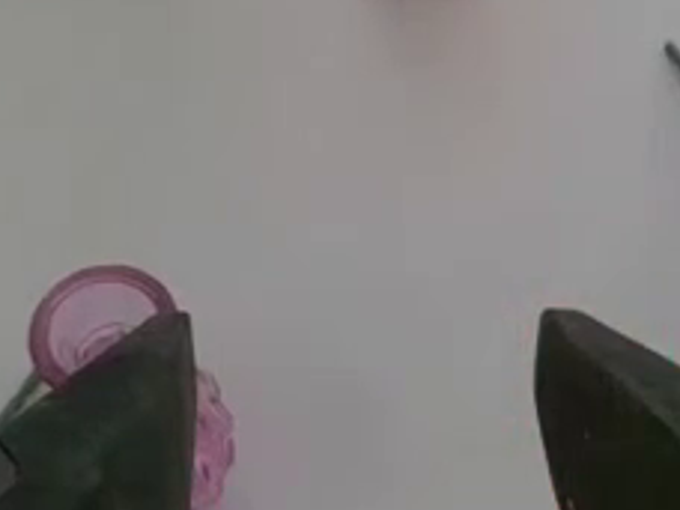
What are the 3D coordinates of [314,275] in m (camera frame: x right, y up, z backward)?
(-0.011, -0.008, -0.378)

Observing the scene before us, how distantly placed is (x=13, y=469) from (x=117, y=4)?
1.362 ft

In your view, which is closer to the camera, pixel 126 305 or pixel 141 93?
pixel 126 305

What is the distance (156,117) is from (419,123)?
115 millimetres

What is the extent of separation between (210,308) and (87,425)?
294 mm

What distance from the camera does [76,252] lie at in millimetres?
378

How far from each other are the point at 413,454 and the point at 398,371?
0.032m

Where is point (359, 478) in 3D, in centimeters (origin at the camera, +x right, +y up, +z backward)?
(0.6, -7.6, -33.7)

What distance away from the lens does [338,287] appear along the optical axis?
1.232 feet

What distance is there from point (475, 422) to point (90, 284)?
6.30 inches

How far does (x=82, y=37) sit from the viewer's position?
1.437ft

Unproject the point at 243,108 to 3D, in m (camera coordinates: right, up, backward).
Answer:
(-0.043, 0.064, -0.420)

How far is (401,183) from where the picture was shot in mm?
404

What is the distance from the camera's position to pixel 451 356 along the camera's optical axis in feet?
1.191

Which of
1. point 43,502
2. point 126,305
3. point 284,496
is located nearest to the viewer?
point 43,502

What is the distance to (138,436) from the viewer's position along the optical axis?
0.076 m

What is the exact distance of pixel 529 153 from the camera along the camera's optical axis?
41.5 centimetres

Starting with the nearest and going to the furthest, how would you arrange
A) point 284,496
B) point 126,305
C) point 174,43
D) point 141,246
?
point 126,305 → point 284,496 → point 141,246 → point 174,43

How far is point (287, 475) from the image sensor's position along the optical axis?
0.336m

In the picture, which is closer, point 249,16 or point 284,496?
point 284,496

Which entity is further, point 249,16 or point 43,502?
point 249,16

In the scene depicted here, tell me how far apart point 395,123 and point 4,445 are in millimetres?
359

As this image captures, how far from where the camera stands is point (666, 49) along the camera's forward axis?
0.452 m
